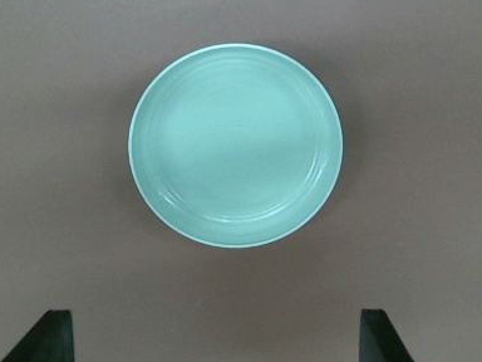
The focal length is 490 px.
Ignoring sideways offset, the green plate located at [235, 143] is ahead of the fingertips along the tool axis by 0.31 meters.
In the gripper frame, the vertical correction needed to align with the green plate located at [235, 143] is 0.03 meters up.
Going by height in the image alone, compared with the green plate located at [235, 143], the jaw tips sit lower.
